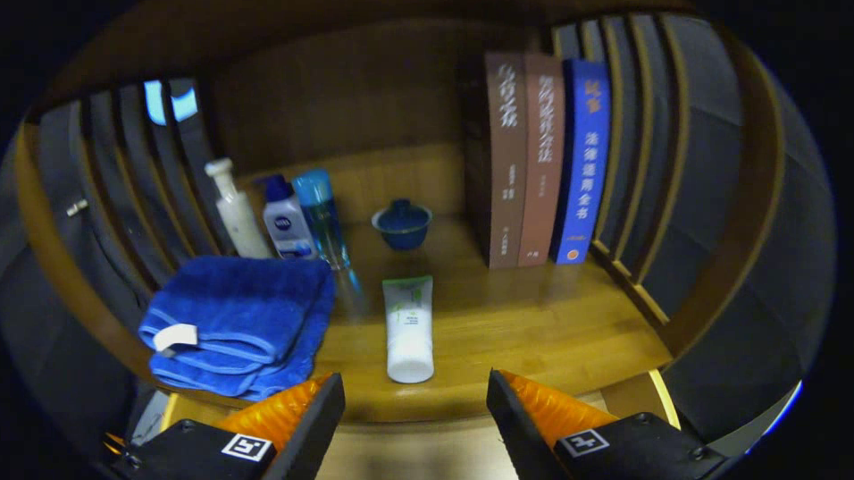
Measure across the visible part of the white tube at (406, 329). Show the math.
Physical span ≈ 3.7 cm
Opposite edges: (387, 330), (431, 329)
Span in the image = √((431 - 387)² + (330 - 329)²) = 44 px
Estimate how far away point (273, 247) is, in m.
0.40
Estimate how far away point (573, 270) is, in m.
0.32
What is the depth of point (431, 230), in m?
0.43
